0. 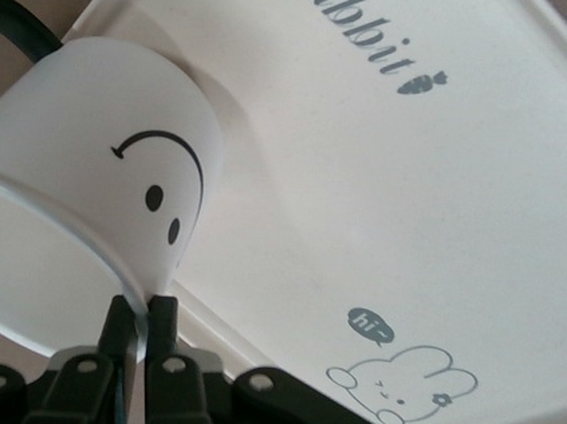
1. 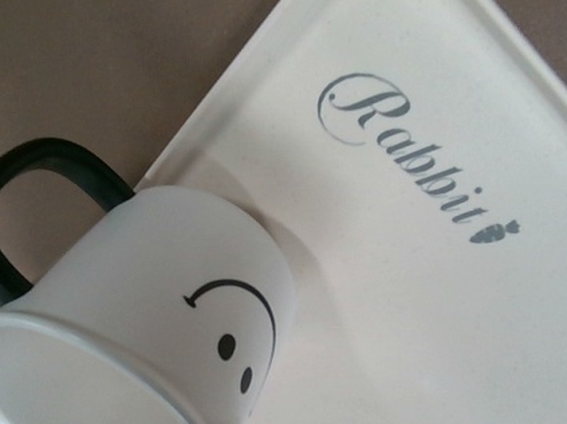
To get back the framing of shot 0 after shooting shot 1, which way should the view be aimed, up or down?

down

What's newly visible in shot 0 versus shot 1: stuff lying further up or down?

down

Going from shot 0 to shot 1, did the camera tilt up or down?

up

